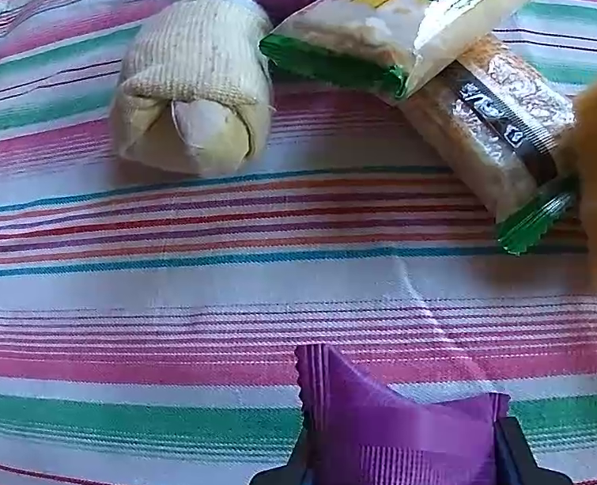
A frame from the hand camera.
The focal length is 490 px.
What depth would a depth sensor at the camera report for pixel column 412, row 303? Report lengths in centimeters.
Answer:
13.6
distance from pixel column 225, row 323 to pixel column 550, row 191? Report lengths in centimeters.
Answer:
10.4
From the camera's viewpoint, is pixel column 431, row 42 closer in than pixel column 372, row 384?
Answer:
no
